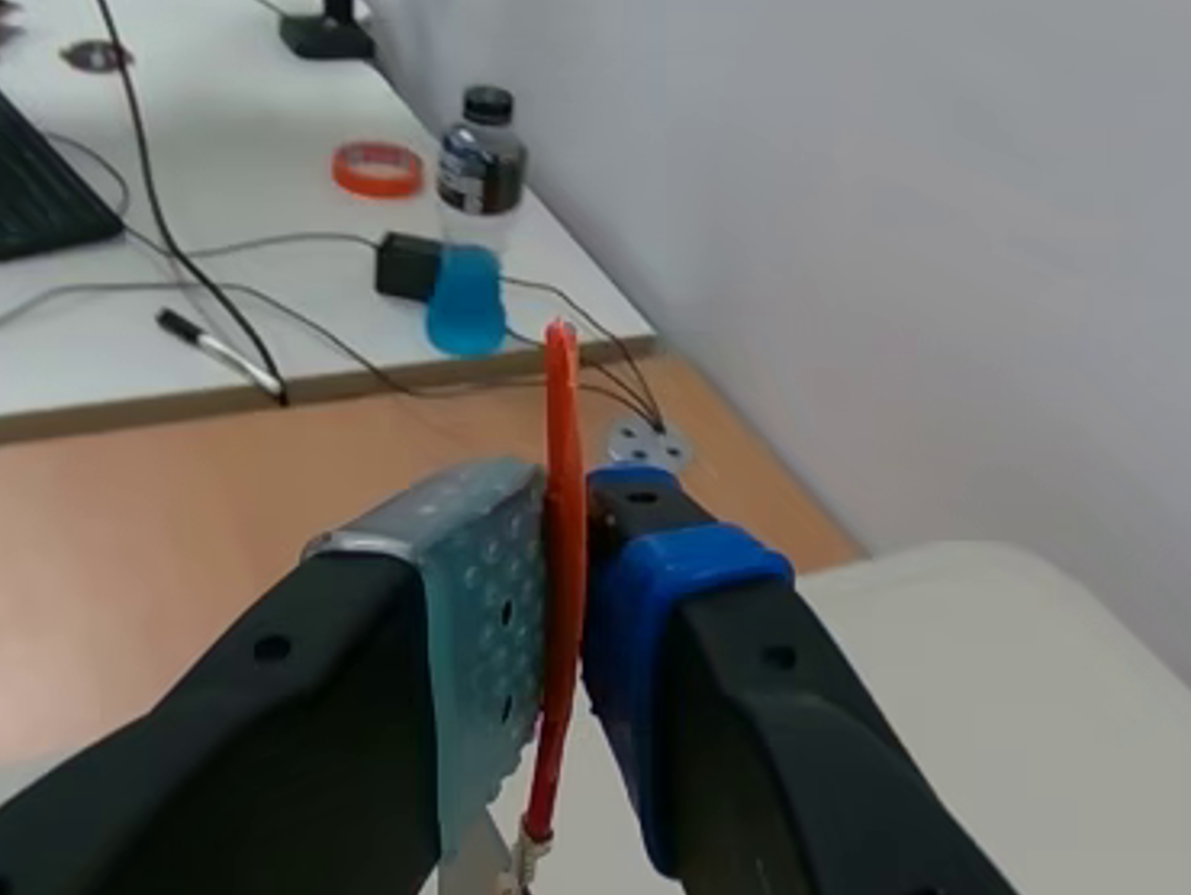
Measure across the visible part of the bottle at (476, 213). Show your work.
True size: about 23.1 cm
Edge pixels: (460, 355), (492, 87)
Size in the image = sqrt((492 - 460)^2 + (355 - 87)^2) = 270 px
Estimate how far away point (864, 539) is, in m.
0.98
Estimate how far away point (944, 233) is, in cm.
84.2
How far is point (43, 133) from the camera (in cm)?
123.6
